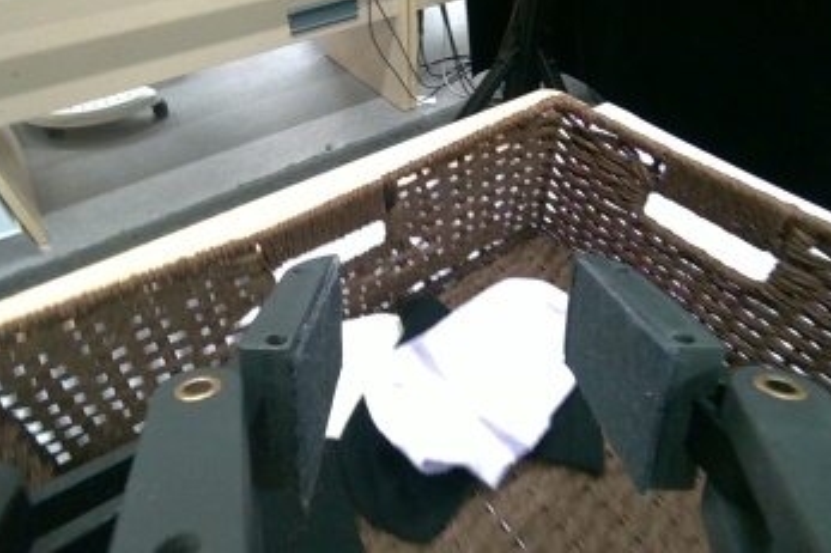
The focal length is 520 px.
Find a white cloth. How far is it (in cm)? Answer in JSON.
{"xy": [468, 391], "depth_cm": 28.1}
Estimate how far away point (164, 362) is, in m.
0.29
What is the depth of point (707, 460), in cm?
6.7
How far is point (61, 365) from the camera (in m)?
0.25
